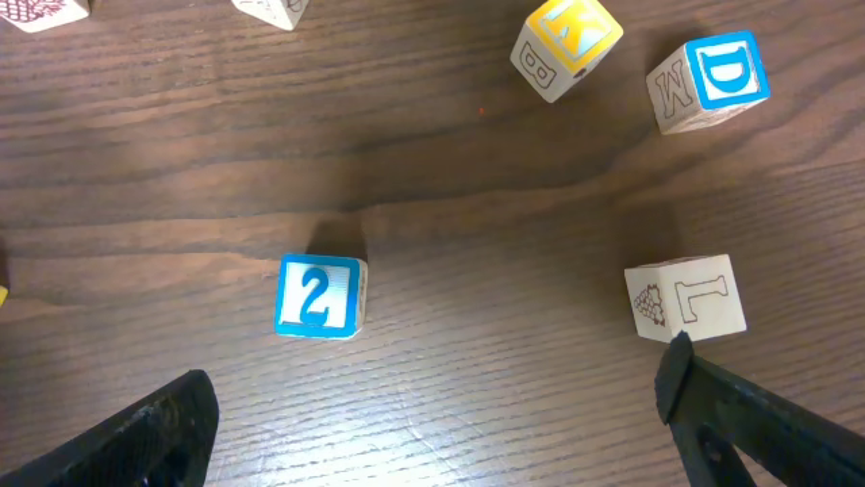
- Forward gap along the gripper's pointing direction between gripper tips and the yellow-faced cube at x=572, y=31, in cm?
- 12.6 centimeters
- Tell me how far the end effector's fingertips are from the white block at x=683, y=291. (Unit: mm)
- 125 millimeters
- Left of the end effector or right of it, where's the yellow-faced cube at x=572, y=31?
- right
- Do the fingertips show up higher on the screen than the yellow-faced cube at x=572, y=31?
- no
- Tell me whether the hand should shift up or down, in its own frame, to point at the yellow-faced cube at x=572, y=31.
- up
